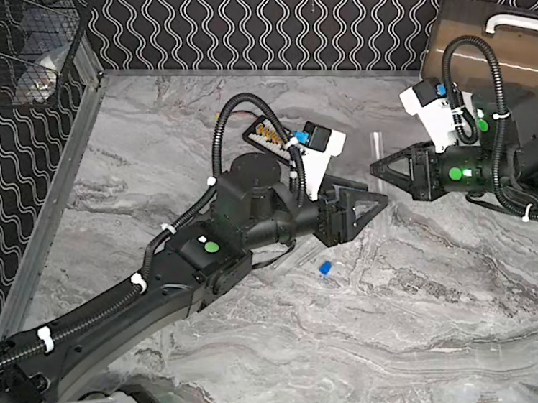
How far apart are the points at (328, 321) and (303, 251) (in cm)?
13.0
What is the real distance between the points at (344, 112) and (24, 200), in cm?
64.7
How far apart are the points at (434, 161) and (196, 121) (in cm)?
64.3
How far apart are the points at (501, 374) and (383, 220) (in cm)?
31.3
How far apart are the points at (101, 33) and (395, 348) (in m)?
0.898
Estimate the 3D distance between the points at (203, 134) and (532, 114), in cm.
72.5
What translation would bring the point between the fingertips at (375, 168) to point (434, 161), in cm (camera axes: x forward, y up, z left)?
-7.9, 1.3, -6.4
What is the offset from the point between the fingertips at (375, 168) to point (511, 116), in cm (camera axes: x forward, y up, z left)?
-17.6, 6.7, -12.2
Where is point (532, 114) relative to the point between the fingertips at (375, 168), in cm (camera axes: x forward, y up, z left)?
-16.6, 6.8, -14.8
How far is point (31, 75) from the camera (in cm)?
83.7
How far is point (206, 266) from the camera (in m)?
0.570
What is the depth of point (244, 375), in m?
0.829
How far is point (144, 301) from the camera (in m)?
0.514
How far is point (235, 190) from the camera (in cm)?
57.0
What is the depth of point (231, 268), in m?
0.587
